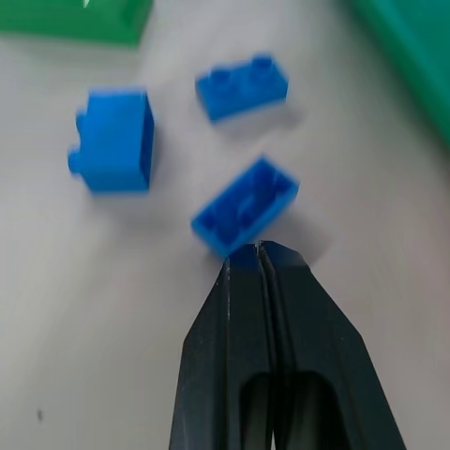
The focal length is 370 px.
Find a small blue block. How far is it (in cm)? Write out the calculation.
Position in the image: (247, 206)
Edge pixels: (205, 243), (285, 172)
Size in pixels = √((285 − 205)² + (243 − 172)²) = 107 px
True size ≈ 3.2 cm
Depth = focal length × true size / size in pixels = 370 × 3.2 / 107 = 11.1 cm
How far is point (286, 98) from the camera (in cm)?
14.2
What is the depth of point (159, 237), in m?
0.118
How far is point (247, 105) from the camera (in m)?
0.136
